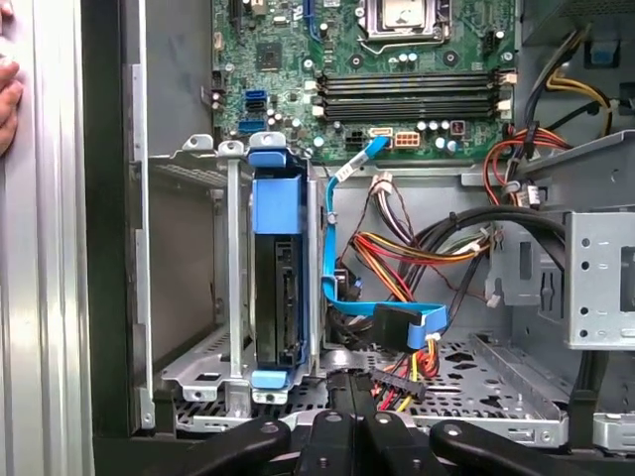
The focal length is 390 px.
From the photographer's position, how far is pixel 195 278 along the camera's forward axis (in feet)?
0.97

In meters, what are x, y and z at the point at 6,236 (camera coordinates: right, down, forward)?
(-0.293, -0.006, 0.365)

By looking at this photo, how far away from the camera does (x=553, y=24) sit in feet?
0.93

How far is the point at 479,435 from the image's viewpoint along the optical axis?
0.11 metres

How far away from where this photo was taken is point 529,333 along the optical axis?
0.29 meters

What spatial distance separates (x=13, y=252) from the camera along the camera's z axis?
36.5cm

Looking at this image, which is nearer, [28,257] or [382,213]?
[382,213]

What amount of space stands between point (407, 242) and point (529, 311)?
0.10 metres

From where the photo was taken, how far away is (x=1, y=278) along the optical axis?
365 mm

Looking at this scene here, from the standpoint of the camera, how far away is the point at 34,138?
1.184 ft

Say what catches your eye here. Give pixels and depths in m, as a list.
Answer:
- disk [275,284]: 0.192 m
- black power connector [399,381]: 0.171 m

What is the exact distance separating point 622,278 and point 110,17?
0.831 ft

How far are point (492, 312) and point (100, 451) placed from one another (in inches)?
11.39

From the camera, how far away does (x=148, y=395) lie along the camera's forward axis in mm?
184

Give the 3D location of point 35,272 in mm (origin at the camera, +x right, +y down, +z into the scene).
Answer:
(-264, 27, 363)

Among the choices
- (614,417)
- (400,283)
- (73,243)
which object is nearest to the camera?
(614,417)

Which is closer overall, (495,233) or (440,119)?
(495,233)

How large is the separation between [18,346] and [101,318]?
271 mm
